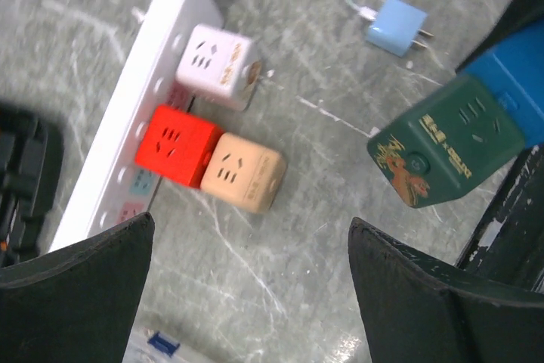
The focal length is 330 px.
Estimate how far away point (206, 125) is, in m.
0.279
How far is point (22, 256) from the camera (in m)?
0.331
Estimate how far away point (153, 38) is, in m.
0.277
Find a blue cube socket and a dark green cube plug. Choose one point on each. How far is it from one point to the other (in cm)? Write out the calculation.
Blue cube socket: pixel (530, 68), depth ≈ 17.4 cm
Dark green cube plug: pixel (448, 143), depth ≈ 17.5 cm
Offset in the image plane ≈ 6.0 cm
Depth offset = 17.5 - 17.4 = 0.1 cm
Total distance = √(offset in the image plane² + depth offset²) = √(6.0² + 0.1²) = 6.0 cm
